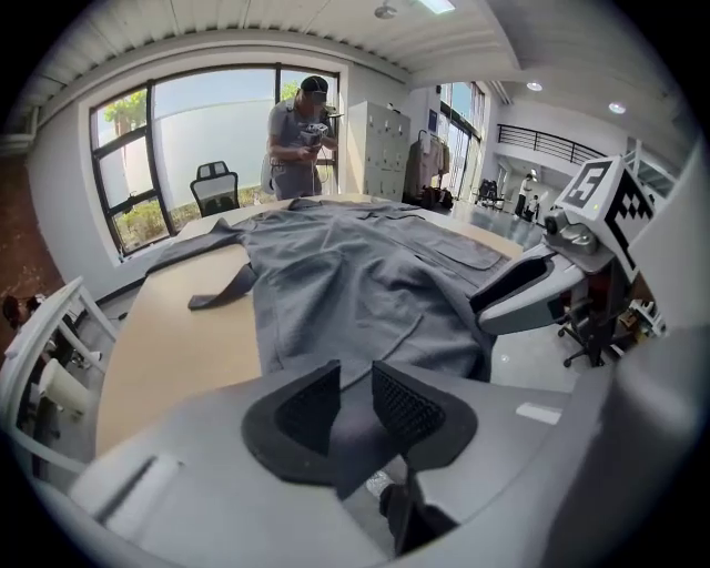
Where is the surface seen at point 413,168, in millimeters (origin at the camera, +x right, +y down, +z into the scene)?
(1152, -2141, 2729)

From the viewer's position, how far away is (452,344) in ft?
0.48

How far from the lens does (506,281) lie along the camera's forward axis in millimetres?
140

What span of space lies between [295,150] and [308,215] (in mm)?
812

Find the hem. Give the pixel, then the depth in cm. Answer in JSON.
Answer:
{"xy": [353, 417], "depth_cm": 9.8}

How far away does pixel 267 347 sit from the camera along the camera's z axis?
0.14 m

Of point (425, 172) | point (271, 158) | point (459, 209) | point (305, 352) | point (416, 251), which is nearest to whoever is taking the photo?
point (305, 352)

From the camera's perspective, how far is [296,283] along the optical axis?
0.21 metres

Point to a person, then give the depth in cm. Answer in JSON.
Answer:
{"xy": [296, 133], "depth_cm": 93.3}

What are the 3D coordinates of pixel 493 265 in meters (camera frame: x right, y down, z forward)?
(0.285, -0.030, 0.280)

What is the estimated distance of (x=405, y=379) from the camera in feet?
0.27

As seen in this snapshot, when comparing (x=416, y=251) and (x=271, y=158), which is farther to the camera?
(x=271, y=158)

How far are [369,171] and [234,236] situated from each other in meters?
2.27

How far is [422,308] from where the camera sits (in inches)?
7.32

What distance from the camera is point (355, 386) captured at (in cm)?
11.7

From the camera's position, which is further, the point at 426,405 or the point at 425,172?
the point at 425,172

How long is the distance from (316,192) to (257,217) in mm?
1065

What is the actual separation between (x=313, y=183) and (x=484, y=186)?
6.78 meters

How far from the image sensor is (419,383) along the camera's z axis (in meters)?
0.08
